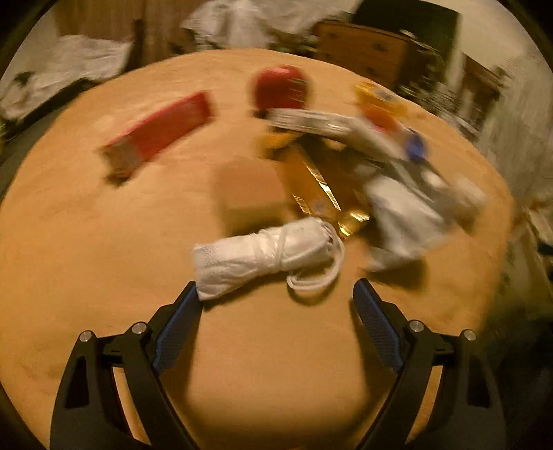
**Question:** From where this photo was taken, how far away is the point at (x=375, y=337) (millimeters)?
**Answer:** Maybe 79 millimeters.

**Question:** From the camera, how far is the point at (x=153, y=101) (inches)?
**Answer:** Roughly 12.0 inches from the viewpoint.

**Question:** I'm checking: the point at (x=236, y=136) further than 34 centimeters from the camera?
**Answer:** No

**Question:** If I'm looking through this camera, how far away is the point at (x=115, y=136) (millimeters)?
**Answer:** Around 216 millimeters.

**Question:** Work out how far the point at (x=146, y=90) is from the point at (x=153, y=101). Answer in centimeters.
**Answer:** roughly 16.1 centimeters

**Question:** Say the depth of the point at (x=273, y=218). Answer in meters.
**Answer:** Approximately 0.129 meters.

